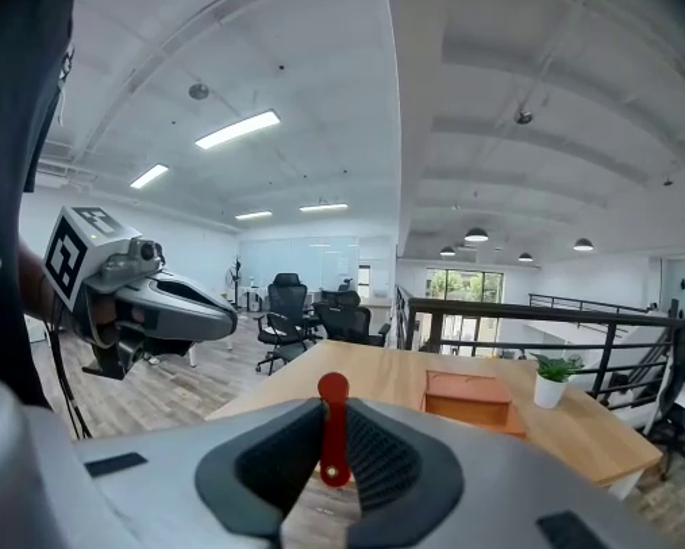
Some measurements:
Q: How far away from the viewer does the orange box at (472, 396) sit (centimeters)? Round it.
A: The range from the camera to the orange box at (472, 396) is 45 cm.
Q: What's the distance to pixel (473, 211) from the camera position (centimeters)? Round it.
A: The estimated depth of pixel (473, 211) from the camera is 538 cm.
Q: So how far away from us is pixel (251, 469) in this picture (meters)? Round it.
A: The depth of pixel (251, 469) is 0.04 m.
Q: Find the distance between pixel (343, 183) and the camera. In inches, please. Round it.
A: The z-distance from the camera to pixel (343, 183) is 202 in.
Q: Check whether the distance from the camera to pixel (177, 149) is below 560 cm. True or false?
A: True.
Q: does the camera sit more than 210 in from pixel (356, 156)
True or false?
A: False.
